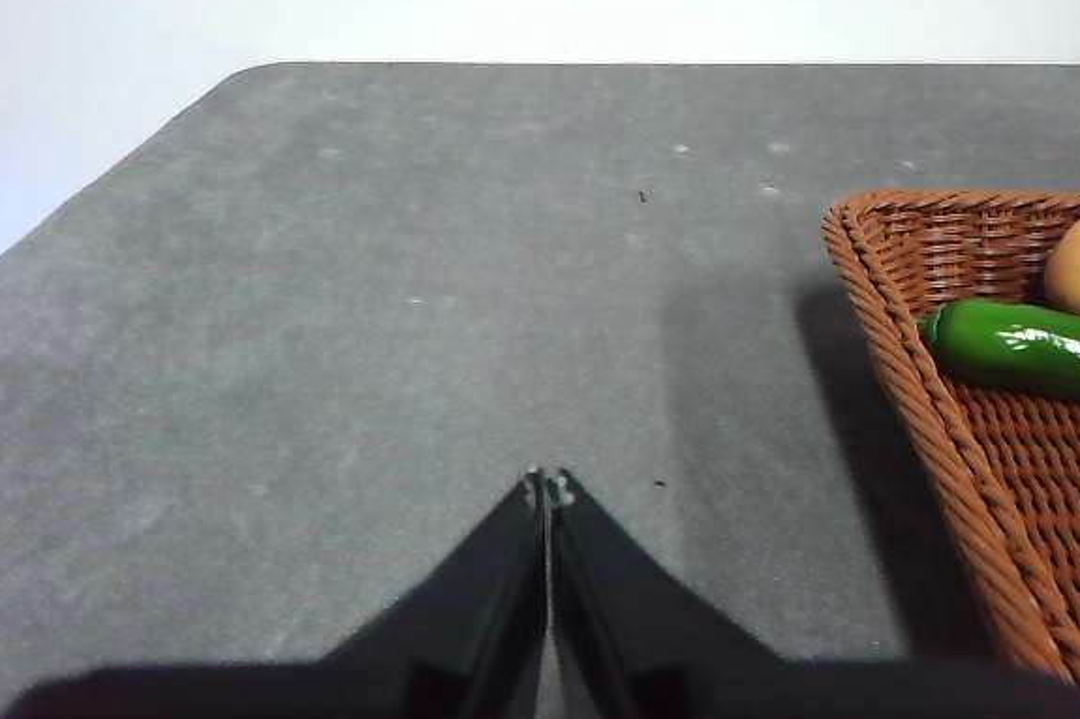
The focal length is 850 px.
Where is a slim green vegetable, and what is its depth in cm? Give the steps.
Pixel: (994, 344)
Opposite edges: (1022, 390), (1037, 307)
Apparent size = sqrt((1037 - 1022)^2 + (390 - 307)^2) = 84 px
Physical size ≈ 3.2 cm
Depth = focal length * physical size / apparent size = 850 * 3.2 / 84 = 32.4 cm
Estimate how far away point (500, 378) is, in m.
0.358
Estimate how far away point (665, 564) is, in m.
0.273
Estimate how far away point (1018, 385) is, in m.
0.316
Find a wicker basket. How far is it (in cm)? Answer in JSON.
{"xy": [1032, 474], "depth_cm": 28.7}
